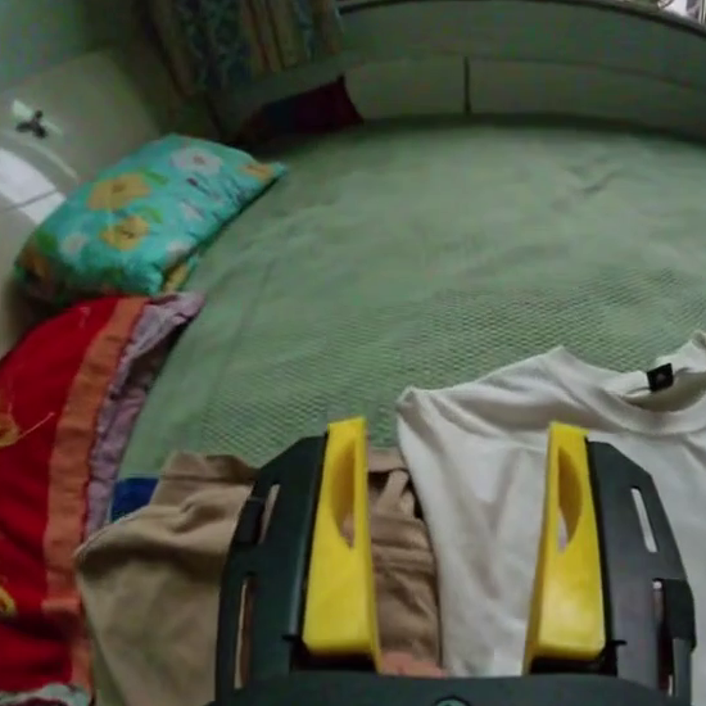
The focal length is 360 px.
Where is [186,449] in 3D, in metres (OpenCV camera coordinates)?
(-0.192, 0.097, 0.387)

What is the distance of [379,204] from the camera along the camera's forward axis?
66.6cm

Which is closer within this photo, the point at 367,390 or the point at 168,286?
the point at 367,390

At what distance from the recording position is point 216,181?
79.9 centimetres

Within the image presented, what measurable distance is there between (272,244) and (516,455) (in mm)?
566

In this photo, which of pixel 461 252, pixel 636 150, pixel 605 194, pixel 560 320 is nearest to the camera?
pixel 560 320

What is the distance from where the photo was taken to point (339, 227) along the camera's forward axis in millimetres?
634

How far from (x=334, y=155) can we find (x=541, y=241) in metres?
0.731

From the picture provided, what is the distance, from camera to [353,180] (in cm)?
79.9

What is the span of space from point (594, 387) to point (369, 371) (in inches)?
8.60

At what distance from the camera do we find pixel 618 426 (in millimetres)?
236

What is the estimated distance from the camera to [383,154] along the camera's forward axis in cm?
89.7

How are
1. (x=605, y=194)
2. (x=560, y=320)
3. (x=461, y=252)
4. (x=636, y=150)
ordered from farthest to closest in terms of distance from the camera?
(x=636, y=150) > (x=605, y=194) > (x=461, y=252) > (x=560, y=320)

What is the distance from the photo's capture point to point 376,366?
1.222 feet

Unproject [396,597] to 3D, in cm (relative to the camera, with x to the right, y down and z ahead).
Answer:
(1.8, 13.7, 17.2)

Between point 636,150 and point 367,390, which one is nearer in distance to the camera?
point 367,390

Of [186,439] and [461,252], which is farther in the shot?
[461,252]

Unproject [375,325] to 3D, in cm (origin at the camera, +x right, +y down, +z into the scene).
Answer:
(2.5, -3.2, 42.1)

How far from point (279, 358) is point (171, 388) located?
0.169 meters

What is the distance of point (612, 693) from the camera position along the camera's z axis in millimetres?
27

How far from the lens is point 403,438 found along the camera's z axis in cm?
24.9

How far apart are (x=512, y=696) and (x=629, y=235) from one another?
61.9cm

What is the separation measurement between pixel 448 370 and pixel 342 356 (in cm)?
12.3
